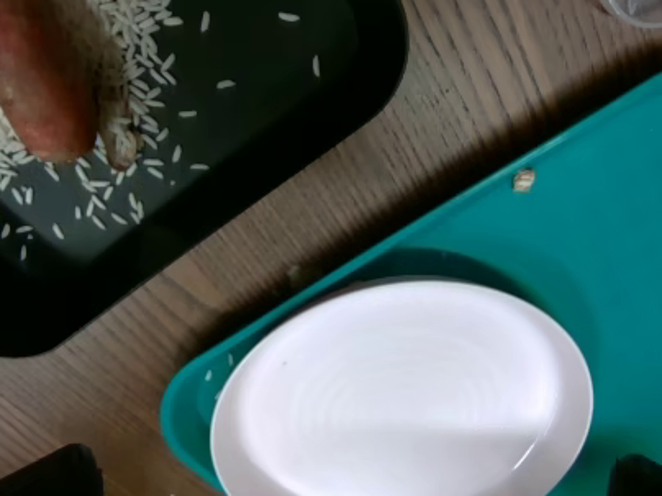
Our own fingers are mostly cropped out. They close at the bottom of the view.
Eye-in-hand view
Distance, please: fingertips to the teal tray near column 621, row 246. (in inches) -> 8 inches.
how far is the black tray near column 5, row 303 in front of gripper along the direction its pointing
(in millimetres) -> 111 millimetres more.
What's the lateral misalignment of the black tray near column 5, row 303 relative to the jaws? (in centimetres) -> Roughly 14 centimetres to the left for the black tray near column 5, row 303.
